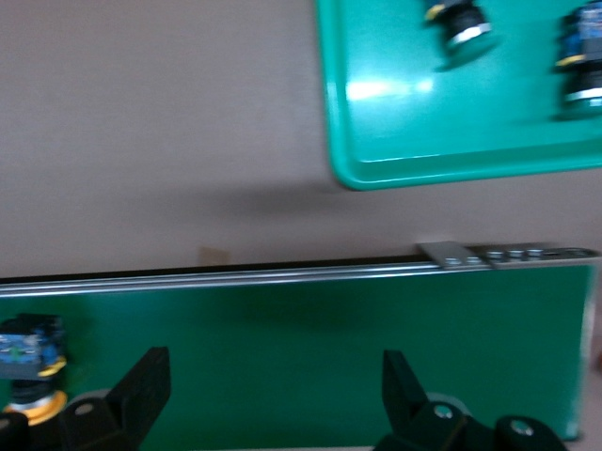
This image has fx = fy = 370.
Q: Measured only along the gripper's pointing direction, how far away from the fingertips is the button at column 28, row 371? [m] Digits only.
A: 0.110
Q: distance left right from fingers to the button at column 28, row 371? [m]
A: 0.200 left
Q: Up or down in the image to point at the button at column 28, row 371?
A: down
